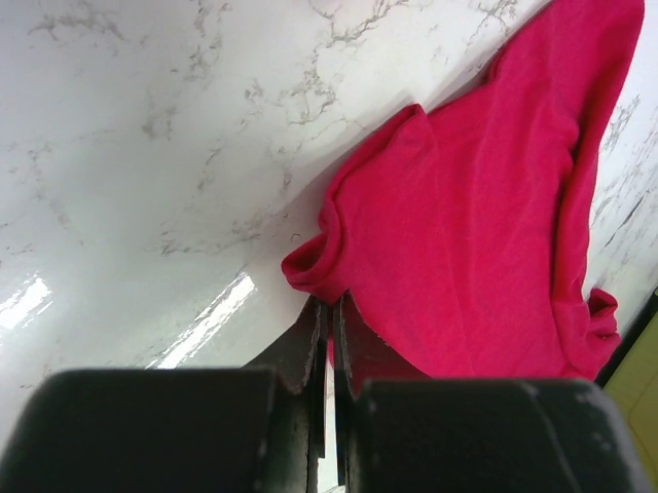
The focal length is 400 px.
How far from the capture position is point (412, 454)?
0.030 metres

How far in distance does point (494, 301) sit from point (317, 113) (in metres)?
0.204

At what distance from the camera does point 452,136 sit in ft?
0.632

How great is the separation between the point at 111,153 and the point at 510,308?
287mm

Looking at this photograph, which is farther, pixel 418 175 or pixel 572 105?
pixel 572 105

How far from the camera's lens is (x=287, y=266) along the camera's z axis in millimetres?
154

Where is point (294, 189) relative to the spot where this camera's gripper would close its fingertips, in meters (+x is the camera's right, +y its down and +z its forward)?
(-0.014, -0.041, 0.006)

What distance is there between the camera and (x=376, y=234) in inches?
7.31

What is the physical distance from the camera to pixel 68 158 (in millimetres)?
108

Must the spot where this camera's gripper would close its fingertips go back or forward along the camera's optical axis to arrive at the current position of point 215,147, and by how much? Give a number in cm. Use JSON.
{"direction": "back", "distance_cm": 1.9}

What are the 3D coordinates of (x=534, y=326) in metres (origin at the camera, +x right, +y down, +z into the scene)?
(0.174, 0.068, 0.351)

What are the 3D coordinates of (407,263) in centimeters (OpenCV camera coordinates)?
(3.7, 0.8, 20.8)

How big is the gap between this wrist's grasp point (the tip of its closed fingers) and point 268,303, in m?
0.034

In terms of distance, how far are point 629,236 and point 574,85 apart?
0.302m

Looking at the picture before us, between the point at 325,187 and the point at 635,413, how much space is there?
2.242 feet

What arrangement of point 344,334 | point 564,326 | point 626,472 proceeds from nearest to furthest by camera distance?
point 626,472 → point 344,334 → point 564,326

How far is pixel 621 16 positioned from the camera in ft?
0.796

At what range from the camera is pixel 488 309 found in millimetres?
287

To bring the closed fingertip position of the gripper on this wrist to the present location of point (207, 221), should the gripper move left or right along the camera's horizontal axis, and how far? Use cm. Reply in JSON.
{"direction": "left", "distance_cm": 4.2}

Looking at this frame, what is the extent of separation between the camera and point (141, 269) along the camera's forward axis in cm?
13.1

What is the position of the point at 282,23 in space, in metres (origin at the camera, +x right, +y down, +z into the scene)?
(-0.017, -0.072, 0.128)

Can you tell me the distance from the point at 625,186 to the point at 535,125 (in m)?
0.231

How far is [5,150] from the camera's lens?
3.90 inches

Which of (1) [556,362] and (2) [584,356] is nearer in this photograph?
(1) [556,362]

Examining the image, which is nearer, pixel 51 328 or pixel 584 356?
pixel 51 328

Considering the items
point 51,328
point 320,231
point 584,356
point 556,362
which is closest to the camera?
point 51,328

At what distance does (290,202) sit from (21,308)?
0.091m
